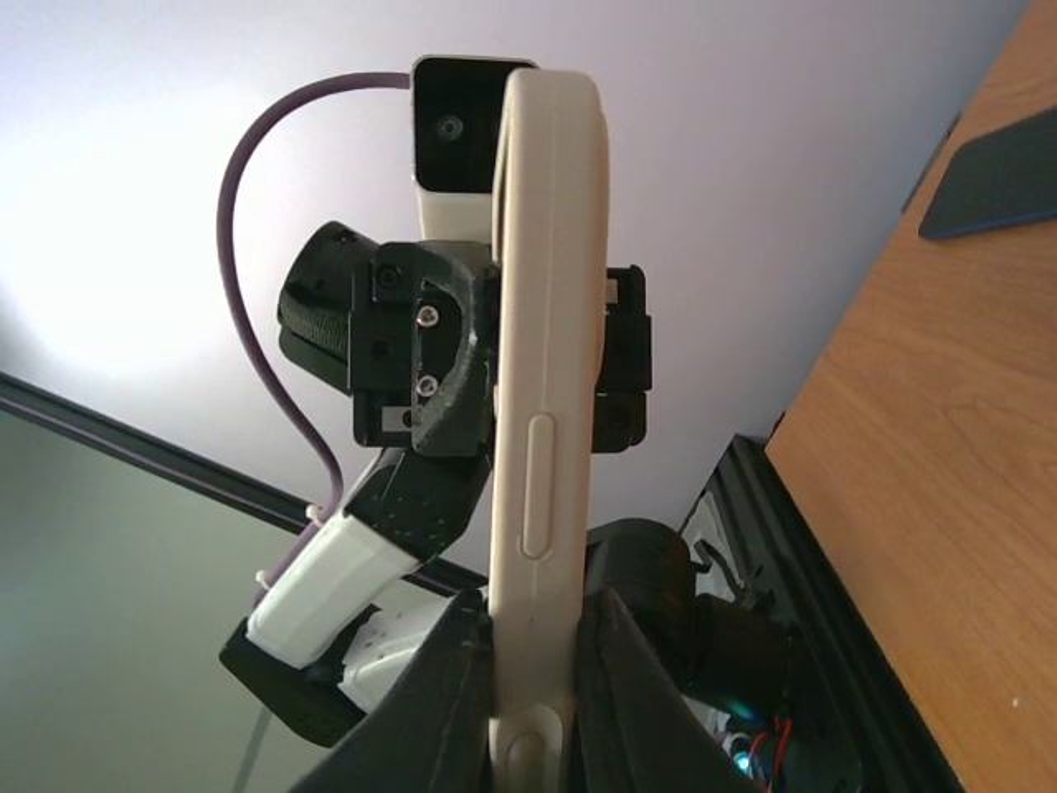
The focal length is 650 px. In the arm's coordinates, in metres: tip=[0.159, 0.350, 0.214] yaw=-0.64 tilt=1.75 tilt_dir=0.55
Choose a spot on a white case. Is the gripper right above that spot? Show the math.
White case: at (552, 166)
Where the gripper would land: right of the picture
Gap right in the picture ≈ 0.055 m (as if seen from straight overhead; perspective puts the point's pixel left of the landing spot)
Gap up in the picture ≈ -0.015 m
Picture right, in the arm's axes = (cos(yaw), sin(yaw)) = (cos(-0.64), sin(-0.64)) = (0.802, -0.597)
Picture up, in the arm's axes = (-sin(yaw), cos(yaw)) = (0.597, 0.802)
Move = gap right * picture right + gap up * picture up = 0.055 * (0.802, -0.597) + (-0.015) * (0.597, 0.802) = (0.035, -0.045) m
Target = tip + move = (0.159, 0.350) + (0.035, -0.045) = (0.194, 0.305) m
Distance to move = sqrt(0.035^2 + (-0.045)^2) = 0.057 m
Lined up (within 0.02 m)? 0.057 >= 0.02, so no
